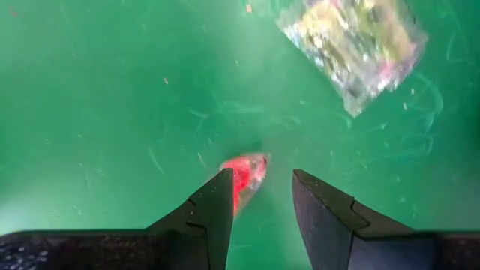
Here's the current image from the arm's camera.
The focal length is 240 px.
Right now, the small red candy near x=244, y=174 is four centimetres from the gripper tips.
